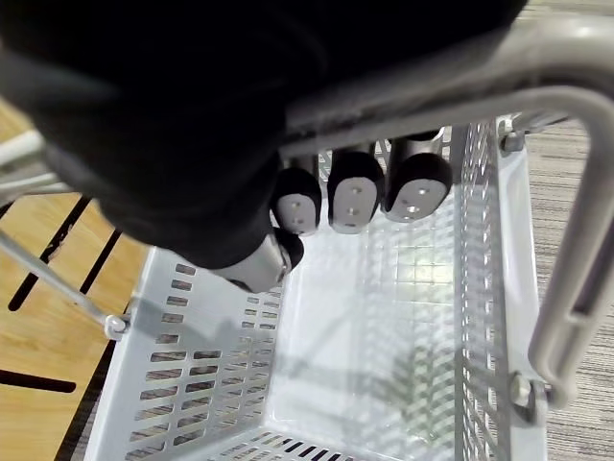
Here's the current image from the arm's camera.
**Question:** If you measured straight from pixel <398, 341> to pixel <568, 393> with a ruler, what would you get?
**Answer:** About 25.2 cm.

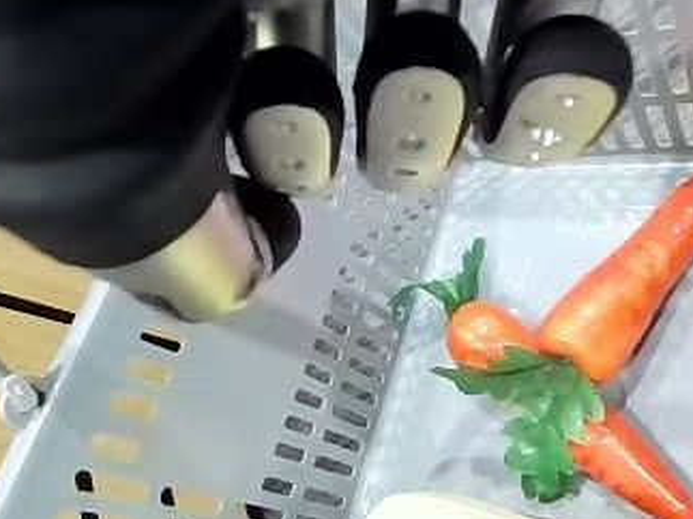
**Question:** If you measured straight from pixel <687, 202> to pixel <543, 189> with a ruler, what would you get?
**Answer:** About 7.3 cm.

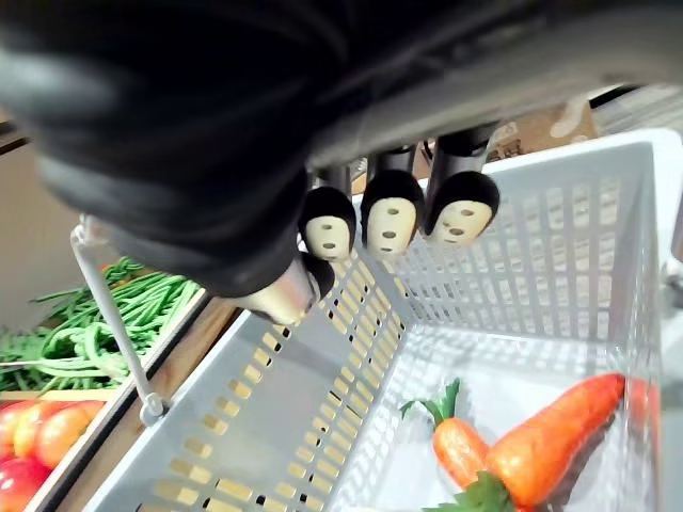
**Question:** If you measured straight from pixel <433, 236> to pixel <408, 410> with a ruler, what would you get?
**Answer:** About 25.8 cm.

